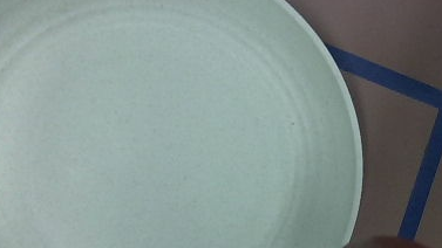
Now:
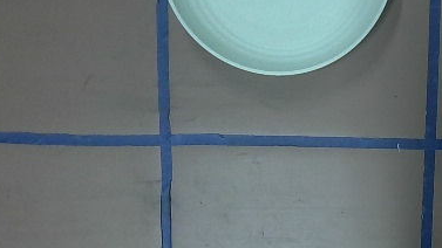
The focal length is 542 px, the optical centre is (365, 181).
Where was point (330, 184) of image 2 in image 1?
out of view
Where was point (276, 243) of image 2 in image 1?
out of view
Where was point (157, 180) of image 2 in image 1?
out of view
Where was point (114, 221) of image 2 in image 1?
out of view
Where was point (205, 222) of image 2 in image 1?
out of view
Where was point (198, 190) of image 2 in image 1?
out of view
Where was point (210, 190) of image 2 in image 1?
out of view
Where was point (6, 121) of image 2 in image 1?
out of view
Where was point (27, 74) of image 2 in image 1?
out of view
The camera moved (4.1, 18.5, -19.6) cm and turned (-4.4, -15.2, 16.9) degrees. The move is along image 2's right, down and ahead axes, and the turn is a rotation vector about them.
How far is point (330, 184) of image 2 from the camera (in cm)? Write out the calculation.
Match in image 1: out of view, so can't triangulate
Estimated depth ≈ 50.0 cm
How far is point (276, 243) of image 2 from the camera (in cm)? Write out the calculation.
Match in image 1: out of view, so can't triangulate
Estimated depth ≈ 50.6 cm
